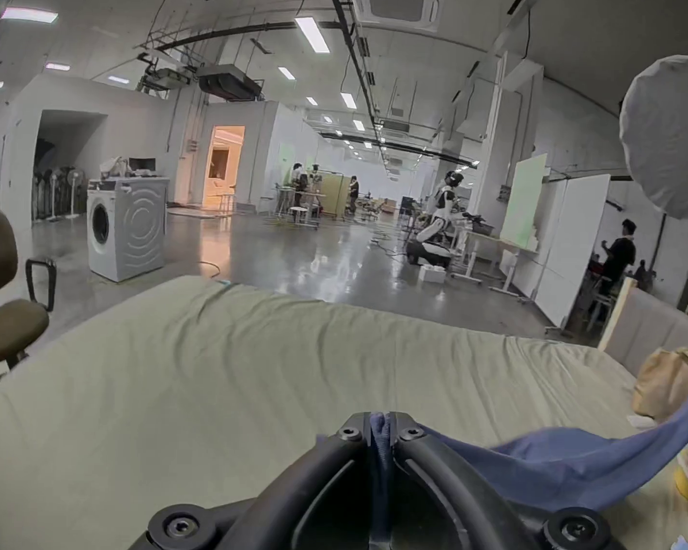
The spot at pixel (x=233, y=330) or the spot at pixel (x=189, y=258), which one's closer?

the spot at pixel (x=233, y=330)

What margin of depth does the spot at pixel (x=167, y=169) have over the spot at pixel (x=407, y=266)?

2.08 meters

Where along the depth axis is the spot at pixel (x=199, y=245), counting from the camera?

3.54 meters

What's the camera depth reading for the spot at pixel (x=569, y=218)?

2.47 meters

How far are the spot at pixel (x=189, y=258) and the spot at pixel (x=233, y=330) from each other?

2.64 meters

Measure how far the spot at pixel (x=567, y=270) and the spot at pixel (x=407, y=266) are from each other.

2.23 meters

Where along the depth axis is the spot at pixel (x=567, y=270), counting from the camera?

2.36 meters

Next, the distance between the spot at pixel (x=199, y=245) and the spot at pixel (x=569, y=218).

4.75 meters

